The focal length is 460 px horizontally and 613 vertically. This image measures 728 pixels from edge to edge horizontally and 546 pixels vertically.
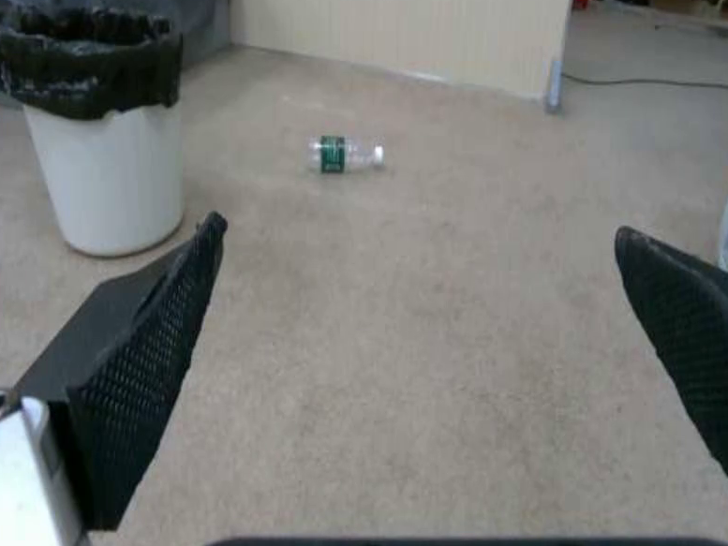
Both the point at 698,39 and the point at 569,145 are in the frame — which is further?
the point at 698,39

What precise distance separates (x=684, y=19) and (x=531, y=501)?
162.51 inches

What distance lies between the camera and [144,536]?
0.441m

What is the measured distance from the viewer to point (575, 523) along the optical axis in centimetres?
46.1

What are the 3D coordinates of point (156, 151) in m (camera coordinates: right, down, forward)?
(-0.325, -0.144, 0.730)

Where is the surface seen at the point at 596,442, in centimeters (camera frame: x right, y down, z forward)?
(27.4, 15.0, 53.1)

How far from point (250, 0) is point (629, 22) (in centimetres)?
272.2

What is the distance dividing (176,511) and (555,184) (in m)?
0.928

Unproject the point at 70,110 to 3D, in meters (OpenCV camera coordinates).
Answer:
(-0.401, -0.167, 0.639)

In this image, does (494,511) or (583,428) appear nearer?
(494,511)

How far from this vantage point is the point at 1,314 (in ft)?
2.125

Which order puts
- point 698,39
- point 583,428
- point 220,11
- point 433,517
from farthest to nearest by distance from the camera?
point 698,39 → point 220,11 → point 583,428 → point 433,517

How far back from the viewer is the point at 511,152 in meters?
1.174

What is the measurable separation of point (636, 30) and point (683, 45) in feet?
1.095

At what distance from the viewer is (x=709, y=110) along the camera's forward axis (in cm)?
160.0

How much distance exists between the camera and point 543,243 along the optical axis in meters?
0.852

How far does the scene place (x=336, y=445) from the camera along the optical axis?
519 mm

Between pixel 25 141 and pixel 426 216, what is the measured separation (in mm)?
910

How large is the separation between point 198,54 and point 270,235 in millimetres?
977

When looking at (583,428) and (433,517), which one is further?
(583,428)

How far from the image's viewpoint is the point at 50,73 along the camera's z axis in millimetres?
621

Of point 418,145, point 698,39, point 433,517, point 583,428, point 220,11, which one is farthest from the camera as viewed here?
point 698,39

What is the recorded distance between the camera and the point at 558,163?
1140 millimetres
